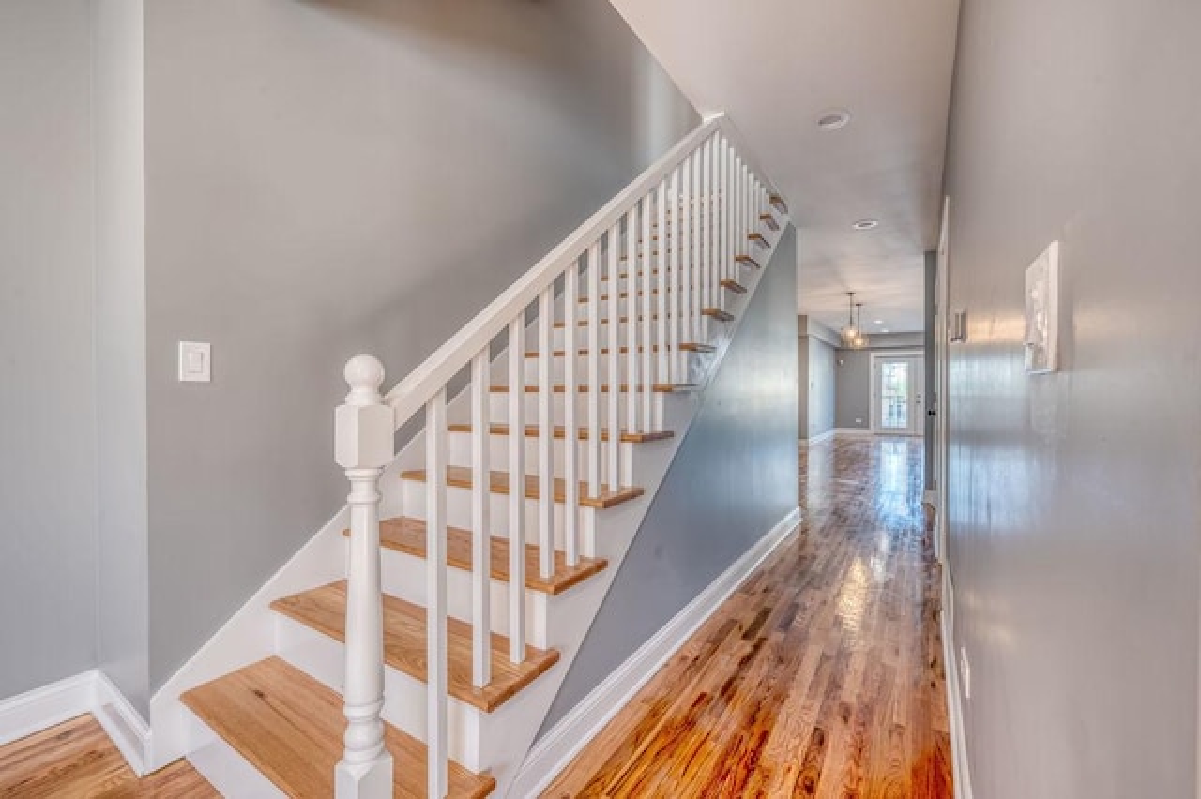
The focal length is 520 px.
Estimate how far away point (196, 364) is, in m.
1.578
